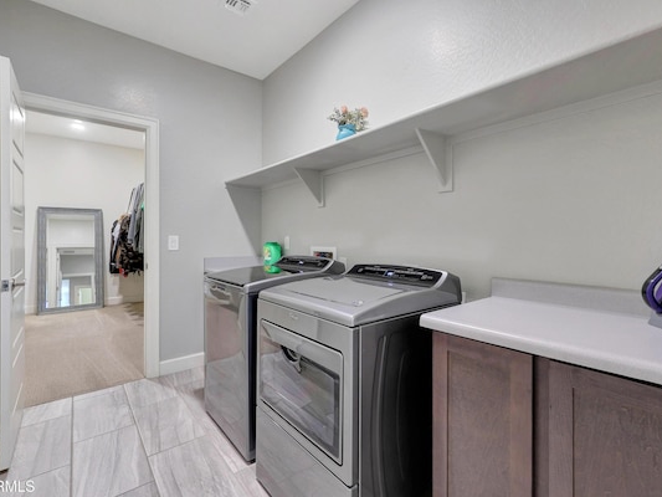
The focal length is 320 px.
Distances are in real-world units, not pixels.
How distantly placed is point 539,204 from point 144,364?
9.77 ft

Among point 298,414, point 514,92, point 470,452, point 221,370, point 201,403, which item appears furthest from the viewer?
point 201,403

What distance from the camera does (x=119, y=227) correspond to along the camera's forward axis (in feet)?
15.3

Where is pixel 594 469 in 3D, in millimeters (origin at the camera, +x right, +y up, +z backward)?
(593, -495, -707)

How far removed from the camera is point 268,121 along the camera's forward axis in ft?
10.1

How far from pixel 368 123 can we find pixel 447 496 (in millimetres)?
1865

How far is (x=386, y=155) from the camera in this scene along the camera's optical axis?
1902 millimetres

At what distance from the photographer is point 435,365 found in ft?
3.35

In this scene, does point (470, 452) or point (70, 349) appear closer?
point (470, 452)

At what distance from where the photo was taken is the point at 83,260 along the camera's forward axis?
16.9 feet

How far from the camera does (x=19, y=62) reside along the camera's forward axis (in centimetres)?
216

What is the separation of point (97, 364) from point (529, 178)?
3527mm

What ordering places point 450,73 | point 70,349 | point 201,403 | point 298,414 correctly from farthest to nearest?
point 70,349 > point 201,403 > point 450,73 > point 298,414

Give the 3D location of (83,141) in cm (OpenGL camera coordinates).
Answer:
(-374, 164, -503)

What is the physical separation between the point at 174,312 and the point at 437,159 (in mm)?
2382

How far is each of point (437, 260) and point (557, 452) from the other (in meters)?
0.99

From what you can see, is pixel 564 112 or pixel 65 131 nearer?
pixel 564 112

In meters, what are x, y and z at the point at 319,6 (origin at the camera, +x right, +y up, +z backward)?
(-0.07, 1.65, -2.19)

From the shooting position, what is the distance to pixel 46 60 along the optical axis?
2.24 m

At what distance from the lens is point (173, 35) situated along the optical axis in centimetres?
253

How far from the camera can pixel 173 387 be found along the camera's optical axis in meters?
2.52

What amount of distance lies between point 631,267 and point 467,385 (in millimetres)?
726

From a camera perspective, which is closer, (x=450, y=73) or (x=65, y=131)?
(x=450, y=73)
